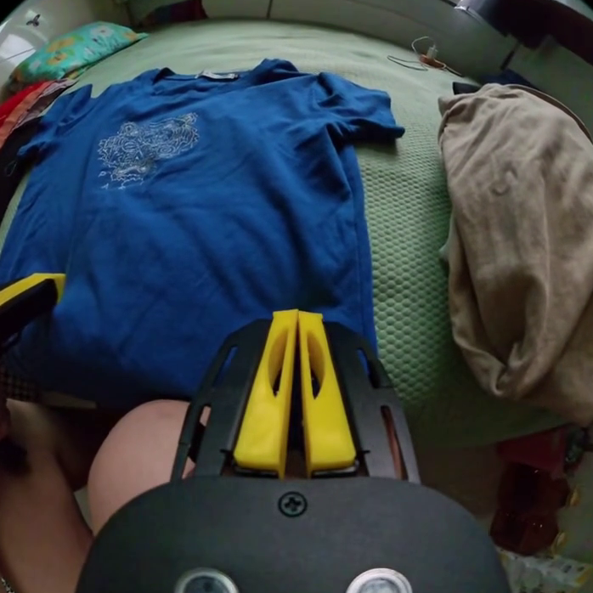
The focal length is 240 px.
Relative to the camera, is the blue t-shirt @ (188,251) nearer than the point at (296,149)? Yes or no?

Yes

Of the green bed @ (406,268) and the point at (296,155), which is a longer way from the camera?

The point at (296,155)

distance from camera to the point at (302,277) in metres?

About 0.219 metres

Is the camera more than 0.1 metres away from the point at (159,130)? Yes or no?

Yes

distance from camera to the point at (273,112) in metres?

About 0.314 metres

Estimate how far from the lens the point at (298,127) is. (Unit: metres)

About 0.290 metres

Quick one: depth of the point at (154,245) in metres?

About 0.220 metres

Estimate how far the blue t-shirt @ (188,251) lies from the green bed @ (406,268) in the physical scene. (Unit: metres)

About 0.218 metres

